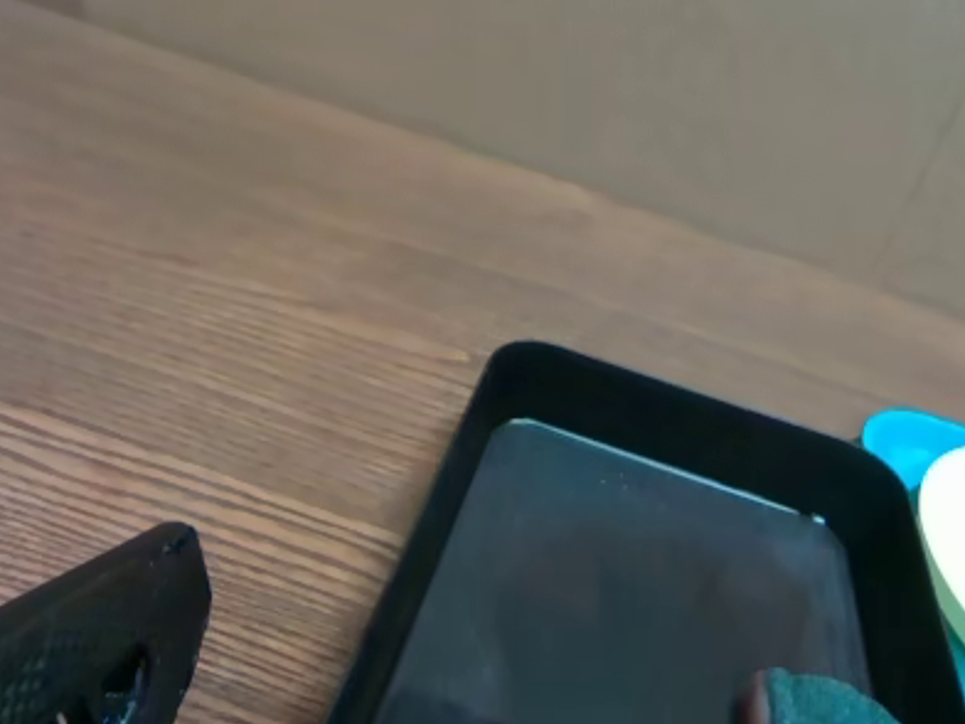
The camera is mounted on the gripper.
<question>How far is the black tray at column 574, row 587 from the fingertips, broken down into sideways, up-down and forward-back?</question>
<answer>Reaching the black tray means the fingers travel 0.8 cm to the left, 16.2 cm down and 15.0 cm forward.</answer>
